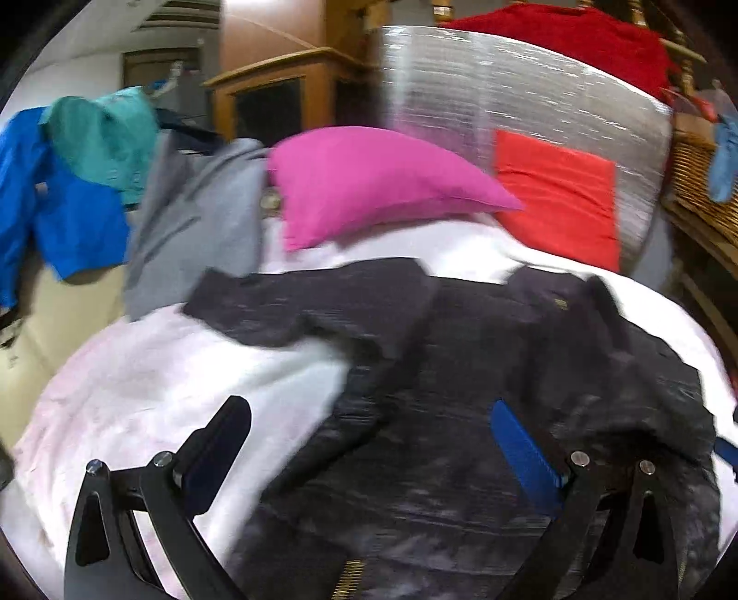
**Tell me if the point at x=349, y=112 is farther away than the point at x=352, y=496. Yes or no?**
yes

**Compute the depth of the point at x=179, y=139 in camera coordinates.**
approximately 49.9 centimeters

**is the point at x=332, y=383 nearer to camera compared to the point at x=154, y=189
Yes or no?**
yes

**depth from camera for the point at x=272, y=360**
approximately 28.7 centimeters

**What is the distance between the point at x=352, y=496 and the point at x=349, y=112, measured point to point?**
approximately 92.9 centimeters

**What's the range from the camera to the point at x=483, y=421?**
approximately 21.4 centimeters

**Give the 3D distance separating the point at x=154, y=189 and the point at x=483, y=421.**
approximately 61.6 centimeters

